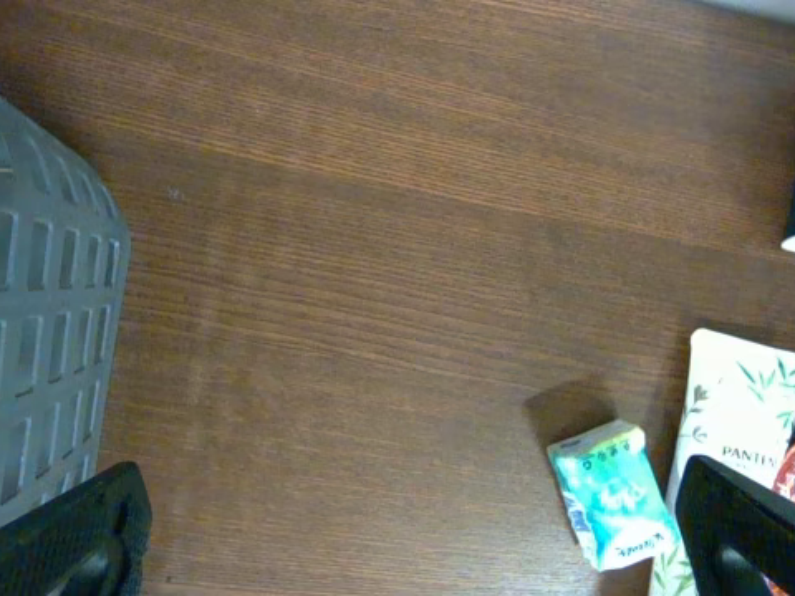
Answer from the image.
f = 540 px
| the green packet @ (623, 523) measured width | 52mm |
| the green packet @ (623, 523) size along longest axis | 75mm |
